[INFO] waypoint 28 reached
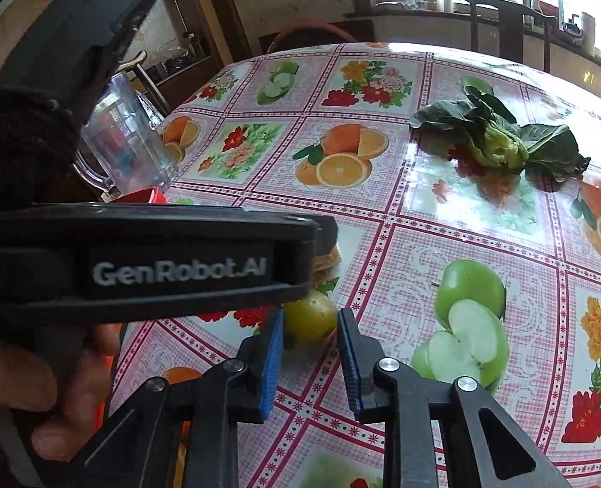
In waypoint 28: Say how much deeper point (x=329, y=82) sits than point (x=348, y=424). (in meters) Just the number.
0.18
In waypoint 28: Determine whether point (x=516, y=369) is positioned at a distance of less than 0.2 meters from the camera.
yes
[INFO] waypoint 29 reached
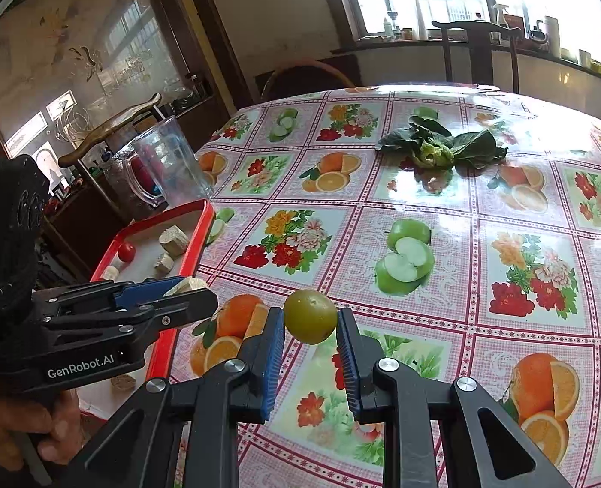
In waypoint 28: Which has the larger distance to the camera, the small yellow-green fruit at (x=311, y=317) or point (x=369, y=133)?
point (x=369, y=133)
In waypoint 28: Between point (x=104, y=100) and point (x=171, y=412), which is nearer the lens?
point (x=171, y=412)
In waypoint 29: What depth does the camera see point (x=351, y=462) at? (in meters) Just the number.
0.12
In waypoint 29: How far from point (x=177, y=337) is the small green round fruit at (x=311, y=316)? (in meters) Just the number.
0.18
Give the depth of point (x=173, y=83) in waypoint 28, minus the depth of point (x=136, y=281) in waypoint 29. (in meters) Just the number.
0.72
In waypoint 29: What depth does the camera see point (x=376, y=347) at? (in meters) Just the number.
0.09
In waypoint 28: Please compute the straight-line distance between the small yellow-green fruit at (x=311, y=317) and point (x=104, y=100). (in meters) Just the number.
0.27
